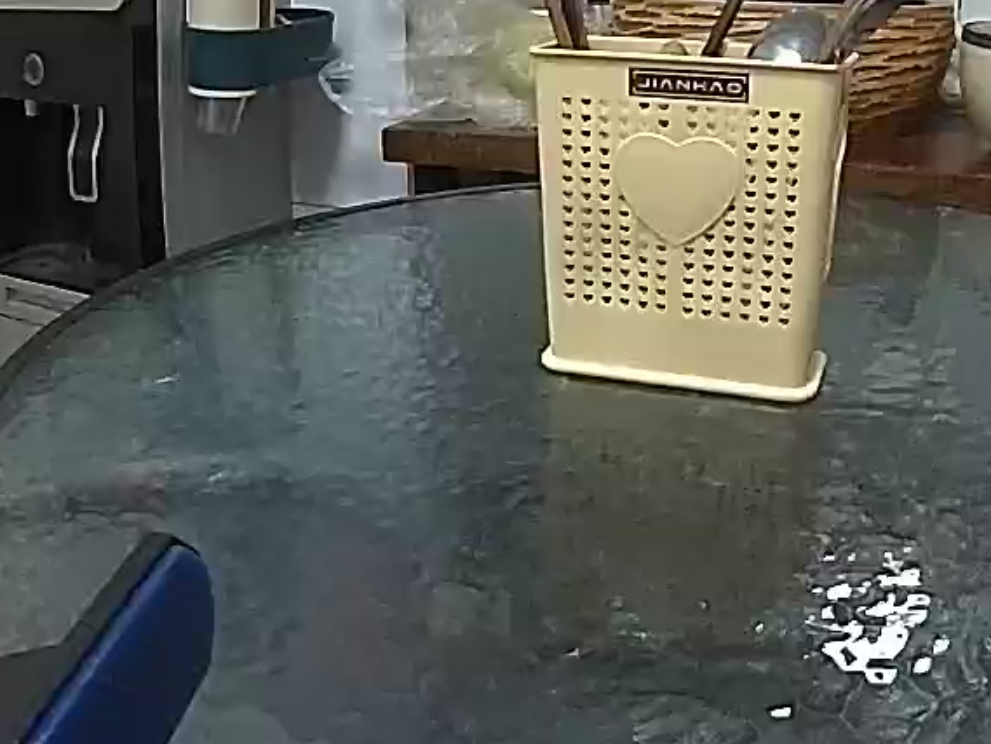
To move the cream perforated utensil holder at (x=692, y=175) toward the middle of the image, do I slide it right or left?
left
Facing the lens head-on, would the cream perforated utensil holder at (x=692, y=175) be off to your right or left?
left
